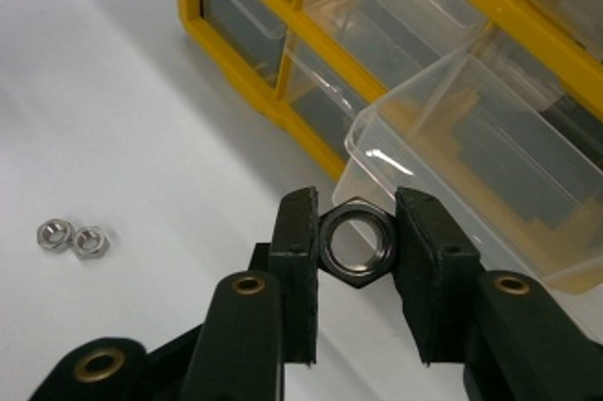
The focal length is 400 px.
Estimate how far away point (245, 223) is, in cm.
32.8
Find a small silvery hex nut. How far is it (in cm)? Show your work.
Position in the image: (54, 232)
Edges: (37, 236), (70, 236)
Size in pixels = 70 - 37 = 33 px
Actual size: about 2.2 cm
Distance = focal length * actual size / size in pixels = 400 * 2.2 / 33 = 26.7 cm
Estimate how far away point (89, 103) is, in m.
0.34
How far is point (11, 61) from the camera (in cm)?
34.7
